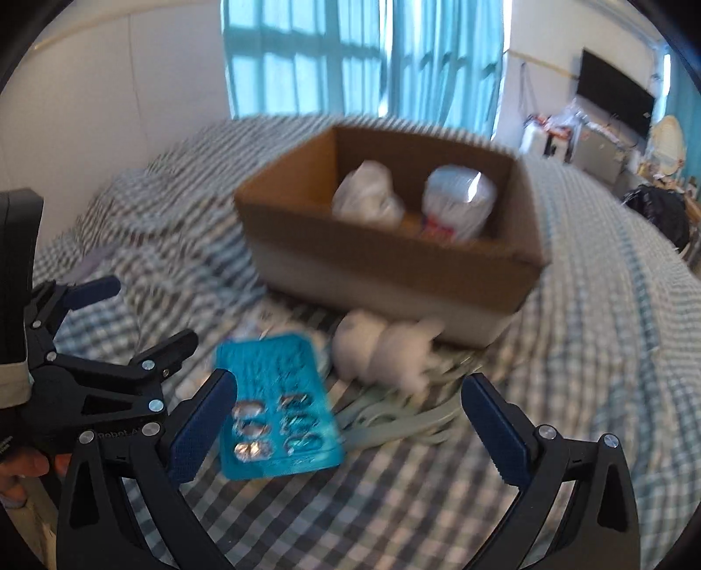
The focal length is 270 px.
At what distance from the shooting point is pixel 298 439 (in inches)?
5.28

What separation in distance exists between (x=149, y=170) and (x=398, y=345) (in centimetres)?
70.1

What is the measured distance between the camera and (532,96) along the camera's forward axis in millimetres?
1215

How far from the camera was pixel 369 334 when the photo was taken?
0.175 meters

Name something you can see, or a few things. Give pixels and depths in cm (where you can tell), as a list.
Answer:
- teal blister pack (275,403): 14.7 cm
- clear round container (460,202)
- white plush toy (386,350): 16.8 cm
- cardboard box (386,262): 16.0 cm

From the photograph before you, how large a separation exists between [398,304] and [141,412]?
0.165 metres

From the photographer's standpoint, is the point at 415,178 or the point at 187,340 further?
the point at 415,178

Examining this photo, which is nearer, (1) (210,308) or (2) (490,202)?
(2) (490,202)

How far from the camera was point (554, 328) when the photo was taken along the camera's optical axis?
7.76 inches

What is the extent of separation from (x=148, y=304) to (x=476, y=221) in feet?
1.117

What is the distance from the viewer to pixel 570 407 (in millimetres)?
139

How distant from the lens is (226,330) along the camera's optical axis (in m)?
0.212

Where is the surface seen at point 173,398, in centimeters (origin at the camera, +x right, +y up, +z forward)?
(-13.6, -8.0, 16.4)

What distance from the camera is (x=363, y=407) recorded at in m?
0.171

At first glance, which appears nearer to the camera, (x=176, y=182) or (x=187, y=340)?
(x=187, y=340)

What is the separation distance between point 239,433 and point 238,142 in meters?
0.612

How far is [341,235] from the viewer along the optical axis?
0.158 meters

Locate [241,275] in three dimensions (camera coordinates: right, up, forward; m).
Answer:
(-0.120, 0.021, 0.281)
